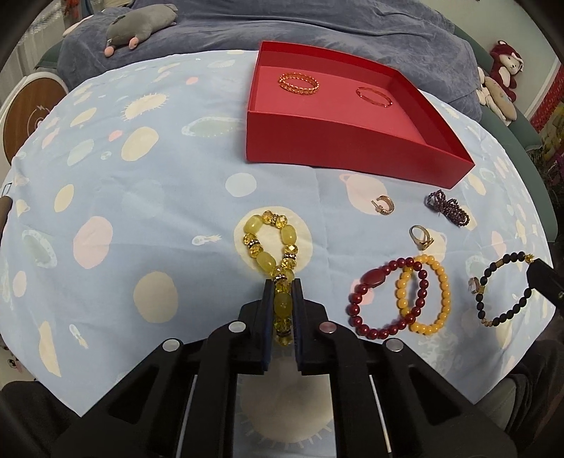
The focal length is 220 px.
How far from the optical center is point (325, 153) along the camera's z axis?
165 millimetres

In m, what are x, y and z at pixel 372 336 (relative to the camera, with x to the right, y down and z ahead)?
(0.058, 0.070, 0.120)

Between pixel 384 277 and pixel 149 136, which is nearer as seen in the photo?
pixel 384 277

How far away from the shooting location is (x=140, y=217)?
0.456ft

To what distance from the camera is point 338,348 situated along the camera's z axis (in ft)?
0.217

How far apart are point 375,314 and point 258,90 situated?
0.274m

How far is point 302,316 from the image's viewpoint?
0.089 m

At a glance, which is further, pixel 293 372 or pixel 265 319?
pixel 293 372

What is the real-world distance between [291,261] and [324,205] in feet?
0.175

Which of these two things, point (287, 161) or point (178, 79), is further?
point (178, 79)

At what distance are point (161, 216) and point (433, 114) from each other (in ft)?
1.110

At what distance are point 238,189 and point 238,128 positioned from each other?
78mm

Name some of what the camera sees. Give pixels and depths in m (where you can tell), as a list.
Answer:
- ring (421, 236)
- red box (345, 148): 0.159 m
- dark red bead bracelet (373, 278)
- thin red bangle (373, 96)
- hoop earring (384, 204)
- gold chain bracelet (299, 82)

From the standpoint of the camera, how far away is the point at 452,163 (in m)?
0.163

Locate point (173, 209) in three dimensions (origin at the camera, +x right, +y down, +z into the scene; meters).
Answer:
(-0.080, -0.015, 0.146)

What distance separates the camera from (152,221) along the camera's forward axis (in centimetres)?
13.9

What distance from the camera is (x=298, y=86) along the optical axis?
0.833 feet

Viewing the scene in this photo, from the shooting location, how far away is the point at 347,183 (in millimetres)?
177
